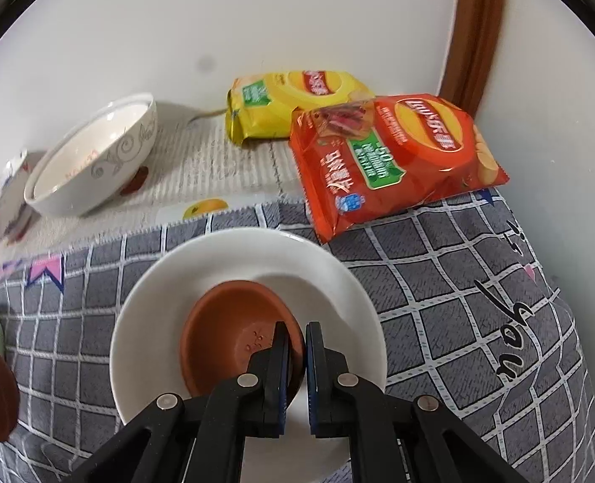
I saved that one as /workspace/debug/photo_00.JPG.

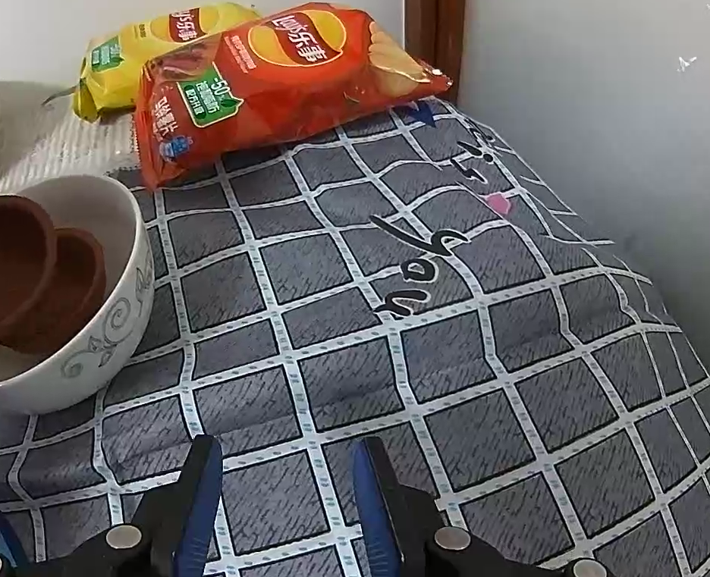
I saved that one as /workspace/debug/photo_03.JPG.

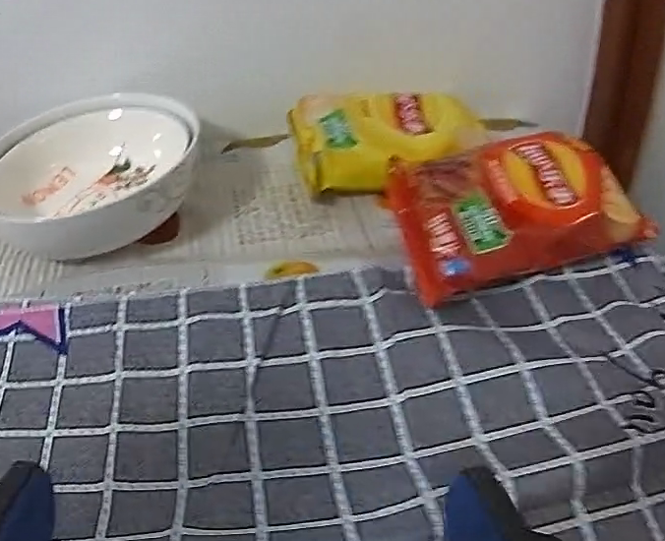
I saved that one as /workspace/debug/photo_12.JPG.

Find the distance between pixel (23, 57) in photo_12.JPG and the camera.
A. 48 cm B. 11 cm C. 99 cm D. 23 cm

A. 48 cm

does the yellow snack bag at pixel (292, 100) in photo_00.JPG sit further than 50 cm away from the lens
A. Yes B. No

B. No

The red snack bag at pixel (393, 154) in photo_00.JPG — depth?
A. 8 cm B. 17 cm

B. 17 cm

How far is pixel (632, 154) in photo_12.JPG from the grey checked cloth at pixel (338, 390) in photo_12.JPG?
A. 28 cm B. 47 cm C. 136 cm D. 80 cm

B. 47 cm

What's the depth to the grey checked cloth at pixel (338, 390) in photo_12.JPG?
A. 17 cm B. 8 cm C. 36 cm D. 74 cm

C. 36 cm

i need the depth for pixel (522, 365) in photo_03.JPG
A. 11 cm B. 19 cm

B. 19 cm

